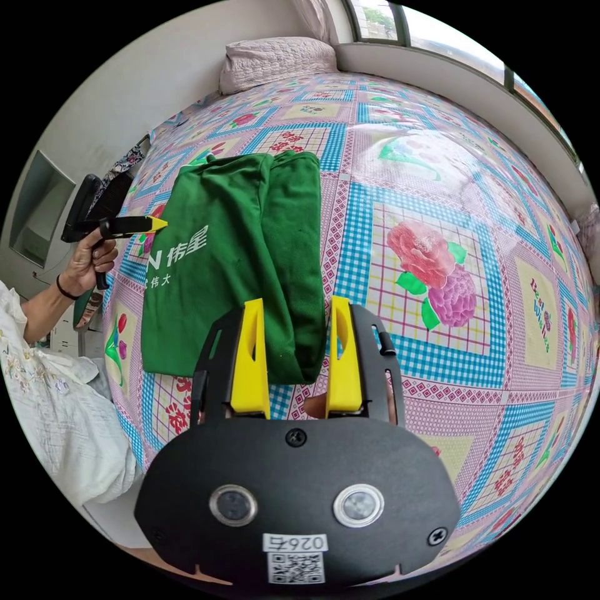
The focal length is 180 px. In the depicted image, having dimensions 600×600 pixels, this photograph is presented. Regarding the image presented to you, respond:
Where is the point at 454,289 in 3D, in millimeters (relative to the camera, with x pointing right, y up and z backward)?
(174, 16, -158)

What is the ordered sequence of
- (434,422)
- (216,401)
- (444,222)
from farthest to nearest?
(444,222), (434,422), (216,401)

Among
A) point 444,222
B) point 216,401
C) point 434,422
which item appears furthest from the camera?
point 444,222

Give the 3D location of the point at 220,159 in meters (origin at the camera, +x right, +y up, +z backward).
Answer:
(-0.158, 0.279, -0.249)

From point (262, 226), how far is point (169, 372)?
8.39 inches

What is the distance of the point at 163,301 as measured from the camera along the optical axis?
19.9 cm

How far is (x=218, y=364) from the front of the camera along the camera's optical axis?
7.4 centimetres

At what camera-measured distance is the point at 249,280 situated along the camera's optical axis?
0.175 m

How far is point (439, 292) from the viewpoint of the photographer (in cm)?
16.1

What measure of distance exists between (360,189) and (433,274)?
0.509ft

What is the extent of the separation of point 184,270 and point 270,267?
5.05 inches

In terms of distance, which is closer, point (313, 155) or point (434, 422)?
point (434, 422)

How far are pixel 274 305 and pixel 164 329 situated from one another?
161 mm

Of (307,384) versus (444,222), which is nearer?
(307,384)

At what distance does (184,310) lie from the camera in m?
0.190

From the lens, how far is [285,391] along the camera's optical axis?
6.52 inches

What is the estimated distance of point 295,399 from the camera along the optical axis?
0.162 metres

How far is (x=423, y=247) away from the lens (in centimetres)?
17.7

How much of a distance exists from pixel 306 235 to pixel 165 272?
8.35 inches

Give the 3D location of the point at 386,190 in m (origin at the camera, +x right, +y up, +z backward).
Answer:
(0.121, 0.165, -0.208)

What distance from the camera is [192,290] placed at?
19.1cm

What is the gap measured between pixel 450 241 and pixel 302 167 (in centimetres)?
22.8
